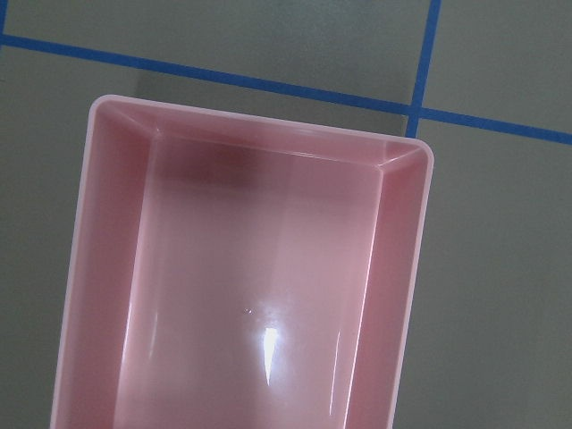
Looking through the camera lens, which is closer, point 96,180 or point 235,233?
point 96,180

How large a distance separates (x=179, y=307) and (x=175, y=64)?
0.232 metres

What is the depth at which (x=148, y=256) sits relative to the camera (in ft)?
1.304

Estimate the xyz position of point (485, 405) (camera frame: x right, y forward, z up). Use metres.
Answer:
(0.195, 0.405, -0.189)

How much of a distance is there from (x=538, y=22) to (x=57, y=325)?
21.58 inches

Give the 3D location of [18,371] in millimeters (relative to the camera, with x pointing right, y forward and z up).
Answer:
(-264, 404, -155)

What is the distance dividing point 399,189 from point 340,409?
223mm

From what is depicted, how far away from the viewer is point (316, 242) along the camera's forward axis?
0.398 metres

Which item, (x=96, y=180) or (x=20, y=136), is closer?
(x=96, y=180)

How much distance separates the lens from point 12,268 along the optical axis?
0.400 m

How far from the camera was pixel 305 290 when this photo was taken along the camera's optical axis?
15.70 inches

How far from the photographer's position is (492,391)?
0.405 m

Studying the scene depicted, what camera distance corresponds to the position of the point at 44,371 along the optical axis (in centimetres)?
40.4

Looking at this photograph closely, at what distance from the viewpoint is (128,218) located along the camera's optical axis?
1.219ft

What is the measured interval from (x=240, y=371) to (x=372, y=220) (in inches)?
7.63

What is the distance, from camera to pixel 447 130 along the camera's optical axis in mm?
397

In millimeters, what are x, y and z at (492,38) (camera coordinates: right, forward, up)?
(196, 394, 167)

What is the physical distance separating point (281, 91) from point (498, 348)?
32.7 cm

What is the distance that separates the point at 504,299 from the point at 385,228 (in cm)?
14.2

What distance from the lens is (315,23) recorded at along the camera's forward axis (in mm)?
393

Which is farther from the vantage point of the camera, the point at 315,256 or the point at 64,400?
the point at 315,256
